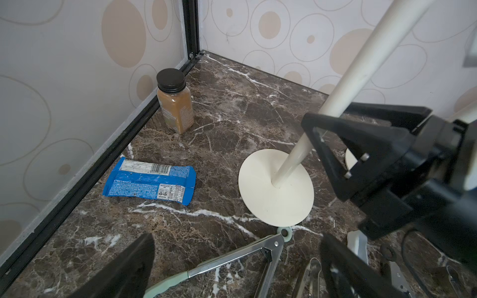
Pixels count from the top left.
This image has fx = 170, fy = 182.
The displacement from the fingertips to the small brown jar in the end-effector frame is 9.8 cm left, 4.5 cm up and 20.6 cm forward.
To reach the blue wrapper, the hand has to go left.
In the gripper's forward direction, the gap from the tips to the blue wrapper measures 15.3 cm.
